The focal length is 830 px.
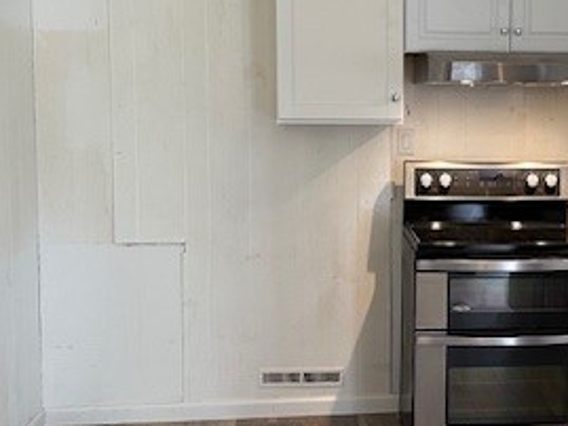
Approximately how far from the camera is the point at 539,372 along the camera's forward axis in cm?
312

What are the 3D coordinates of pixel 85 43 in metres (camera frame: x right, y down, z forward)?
(-0.81, -0.72, 3.65)

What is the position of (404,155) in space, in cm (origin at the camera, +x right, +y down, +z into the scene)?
(54, -26, 367)

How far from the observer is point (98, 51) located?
3.66 m

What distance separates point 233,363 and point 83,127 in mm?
1204

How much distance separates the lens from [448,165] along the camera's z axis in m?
3.50

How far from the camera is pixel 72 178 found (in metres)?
3.73

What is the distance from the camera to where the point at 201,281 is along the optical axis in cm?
376

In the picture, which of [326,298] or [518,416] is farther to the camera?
[326,298]

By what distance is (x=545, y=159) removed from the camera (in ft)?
11.9

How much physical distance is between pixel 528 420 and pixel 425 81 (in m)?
1.42

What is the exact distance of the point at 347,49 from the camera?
3321mm

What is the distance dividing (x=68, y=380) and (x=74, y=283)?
16.6 inches

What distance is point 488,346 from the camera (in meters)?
3.09

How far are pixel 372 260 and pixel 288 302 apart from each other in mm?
418

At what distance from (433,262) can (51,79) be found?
70.4 inches

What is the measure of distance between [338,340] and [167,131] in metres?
1.18

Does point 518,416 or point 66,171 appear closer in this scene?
point 518,416

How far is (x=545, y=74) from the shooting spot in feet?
10.5

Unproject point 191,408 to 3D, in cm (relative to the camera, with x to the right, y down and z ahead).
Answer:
(-39, 85, 380)
